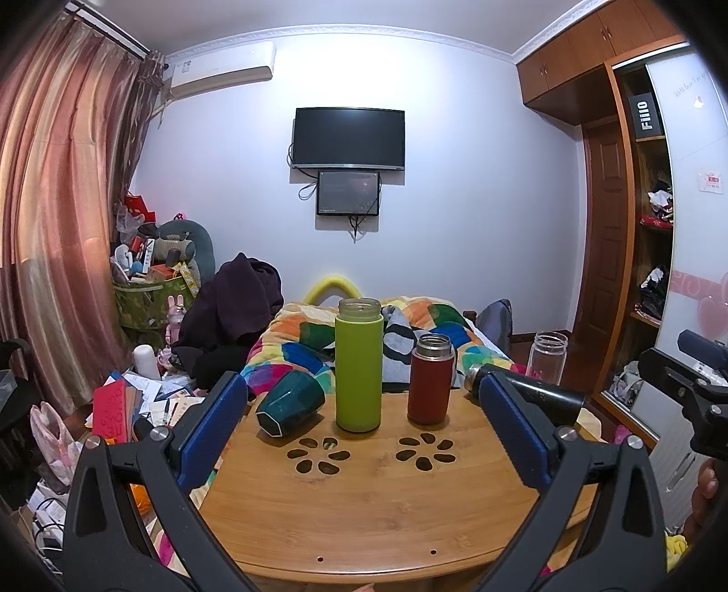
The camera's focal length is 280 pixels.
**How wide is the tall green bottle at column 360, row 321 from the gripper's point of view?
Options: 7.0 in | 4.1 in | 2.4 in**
2.4 in

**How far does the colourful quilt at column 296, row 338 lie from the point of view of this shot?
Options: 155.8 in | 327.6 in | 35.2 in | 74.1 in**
35.2 in

